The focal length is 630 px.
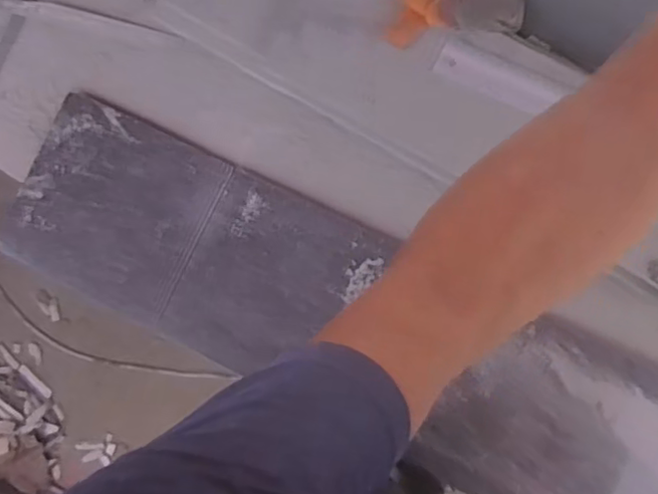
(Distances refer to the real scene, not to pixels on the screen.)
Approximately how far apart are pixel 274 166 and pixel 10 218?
33.7 centimetres

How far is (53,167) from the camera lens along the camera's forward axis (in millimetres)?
768

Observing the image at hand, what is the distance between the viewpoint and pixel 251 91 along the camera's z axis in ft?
2.350

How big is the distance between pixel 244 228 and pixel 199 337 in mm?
143

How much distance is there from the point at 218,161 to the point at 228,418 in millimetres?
530

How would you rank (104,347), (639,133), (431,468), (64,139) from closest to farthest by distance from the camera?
(639,133) < (431,468) < (64,139) < (104,347)

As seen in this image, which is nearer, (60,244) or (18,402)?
(60,244)

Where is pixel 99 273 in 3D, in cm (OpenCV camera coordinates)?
(-28.3, 3.3, 75.1)

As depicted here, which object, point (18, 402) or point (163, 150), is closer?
point (163, 150)

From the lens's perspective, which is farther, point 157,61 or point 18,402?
point 18,402

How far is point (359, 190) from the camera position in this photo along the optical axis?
0.768 meters

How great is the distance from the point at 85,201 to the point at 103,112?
0.111 meters

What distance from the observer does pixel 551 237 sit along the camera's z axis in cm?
31.8

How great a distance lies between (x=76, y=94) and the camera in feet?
2.556

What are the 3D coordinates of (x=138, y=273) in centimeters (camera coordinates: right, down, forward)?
(-23.3, 3.3, 74.6)

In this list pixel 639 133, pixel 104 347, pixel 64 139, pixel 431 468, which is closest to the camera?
pixel 639 133

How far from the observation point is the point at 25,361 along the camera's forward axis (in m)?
1.561

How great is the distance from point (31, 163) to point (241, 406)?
645mm

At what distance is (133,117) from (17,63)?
0.197 m

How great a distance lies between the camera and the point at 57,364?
1.582 meters

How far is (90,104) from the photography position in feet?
2.523

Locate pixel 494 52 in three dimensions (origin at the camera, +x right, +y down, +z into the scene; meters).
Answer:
(0.169, -0.198, 0.680)

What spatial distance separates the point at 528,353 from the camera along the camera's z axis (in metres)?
0.716
